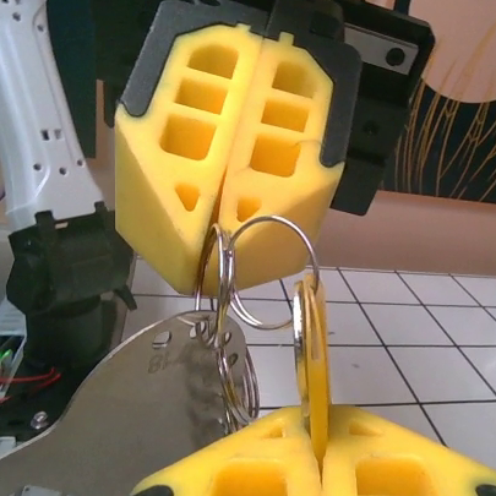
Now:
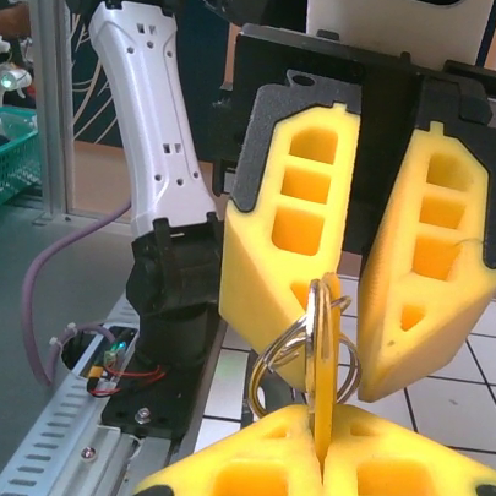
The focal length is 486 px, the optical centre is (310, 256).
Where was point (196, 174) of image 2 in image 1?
[80, 162]
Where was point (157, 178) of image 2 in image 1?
[36, 167]
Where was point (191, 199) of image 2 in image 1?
[77, 188]
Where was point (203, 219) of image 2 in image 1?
[91, 210]
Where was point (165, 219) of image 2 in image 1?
[49, 212]
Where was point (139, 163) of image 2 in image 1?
[12, 151]
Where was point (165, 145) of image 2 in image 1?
[43, 130]
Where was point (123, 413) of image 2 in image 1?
[16, 421]
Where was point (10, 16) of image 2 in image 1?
out of view
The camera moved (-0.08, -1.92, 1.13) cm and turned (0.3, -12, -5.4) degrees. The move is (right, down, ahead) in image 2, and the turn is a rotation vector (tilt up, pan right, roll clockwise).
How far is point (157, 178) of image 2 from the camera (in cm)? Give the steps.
In image 1: (36, 167)
Lens distortion: small
With the camera's turn undone = (36, 167) rotated by (-0.3, 12, 5.4) degrees = (166, 158)
Parallax in y = 158 - 178 = -20 px
Pixels from centre = 158 - 256 = -98 px
Depth = (focal length * move down - pixels from centre * move ahead) / parallax = (486 * (-1.92) - (-98) * 1.13) / (-20) = (-933.12 - (-110.74)) / (-20) = -822.38 / (-20) = 41.1 cm
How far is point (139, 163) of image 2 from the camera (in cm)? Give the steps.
In image 1: (12, 151)
Lens distortion: small
With the camera's turn undone = (12, 151) rotated by (-0.3, 12, 5.4) degrees = (147, 143)
Parallax in y = 143 - 163 = -20 px
Pixels from centre = 143 - 256 = -113 px
Depth = (focal length * move down - pixels from centre * move ahead) / parallax = (486 * (-1.92) - (-113) * 1.13) / (-20) = (-933.12 - (-127.69)) / (-20) = -805.43 / (-20) = 40.3 cm
